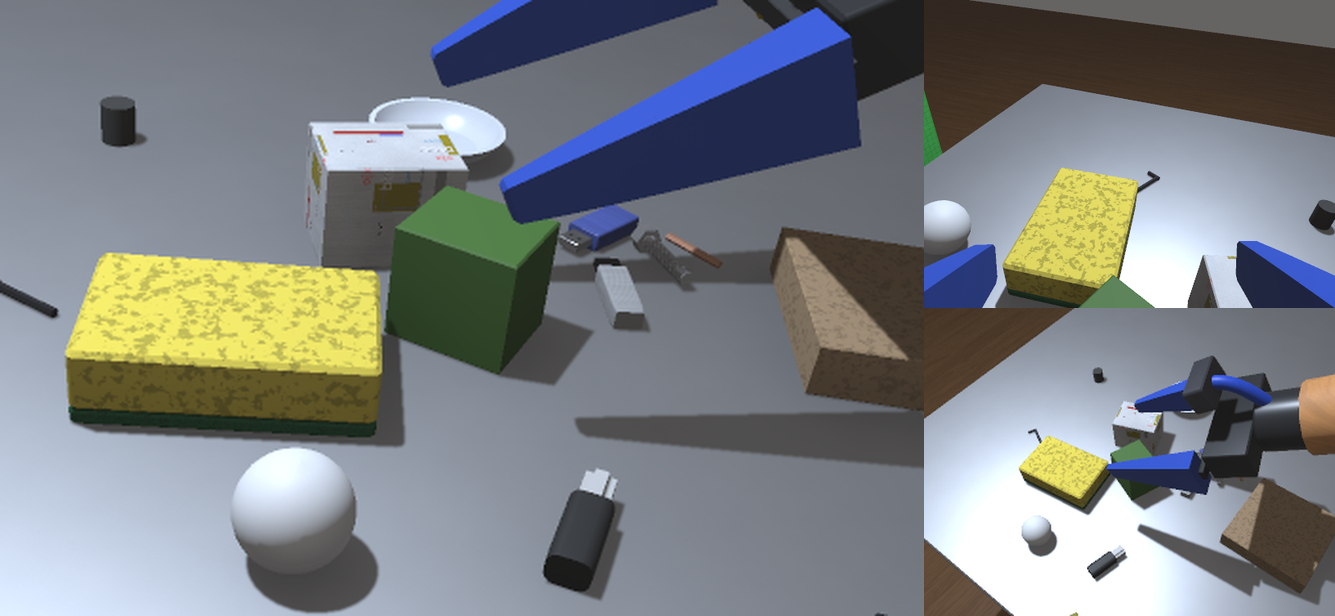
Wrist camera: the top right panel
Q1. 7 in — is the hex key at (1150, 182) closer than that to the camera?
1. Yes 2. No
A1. 2

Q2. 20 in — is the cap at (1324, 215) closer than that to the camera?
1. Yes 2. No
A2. 1

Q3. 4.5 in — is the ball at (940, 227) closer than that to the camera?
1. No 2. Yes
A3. 1

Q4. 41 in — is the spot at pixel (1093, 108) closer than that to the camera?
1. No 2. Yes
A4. 2

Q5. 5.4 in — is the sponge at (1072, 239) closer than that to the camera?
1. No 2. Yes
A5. 1

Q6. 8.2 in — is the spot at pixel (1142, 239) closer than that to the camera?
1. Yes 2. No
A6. 2

